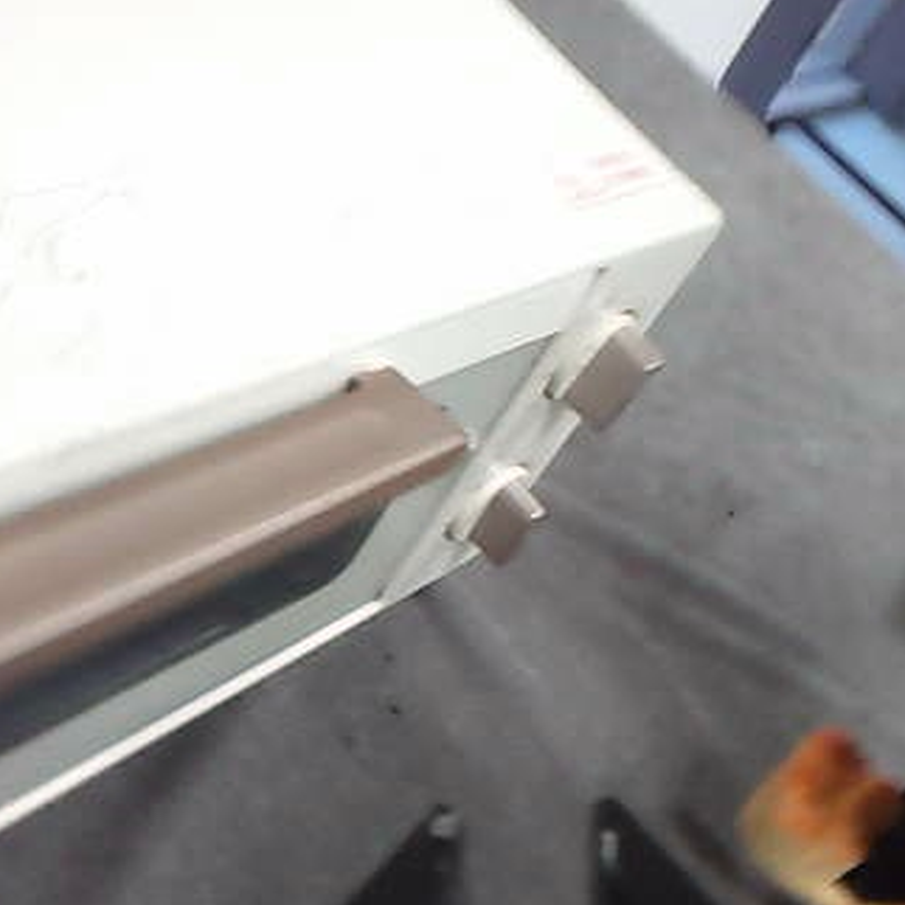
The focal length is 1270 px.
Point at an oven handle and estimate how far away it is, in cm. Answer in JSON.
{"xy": [130, 549], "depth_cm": 22.2}
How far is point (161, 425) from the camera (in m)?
0.235
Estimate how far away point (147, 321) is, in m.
0.242
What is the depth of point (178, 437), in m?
0.241
